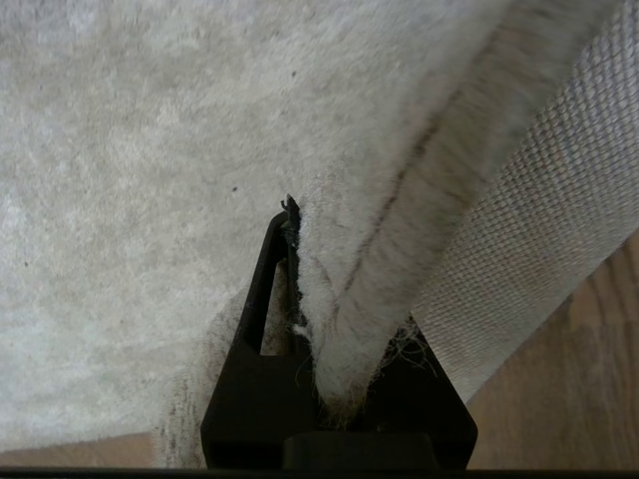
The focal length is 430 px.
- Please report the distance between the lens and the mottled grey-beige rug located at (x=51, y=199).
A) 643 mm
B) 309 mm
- B
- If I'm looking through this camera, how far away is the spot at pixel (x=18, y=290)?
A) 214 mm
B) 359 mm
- B
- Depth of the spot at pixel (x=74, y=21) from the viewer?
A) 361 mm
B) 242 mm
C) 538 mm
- B
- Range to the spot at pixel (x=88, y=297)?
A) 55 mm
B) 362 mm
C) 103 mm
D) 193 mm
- B
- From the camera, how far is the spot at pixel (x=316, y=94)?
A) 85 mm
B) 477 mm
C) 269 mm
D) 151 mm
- C
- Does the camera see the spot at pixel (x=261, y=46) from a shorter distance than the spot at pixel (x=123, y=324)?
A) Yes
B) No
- A
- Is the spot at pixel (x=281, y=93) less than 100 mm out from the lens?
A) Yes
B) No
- B
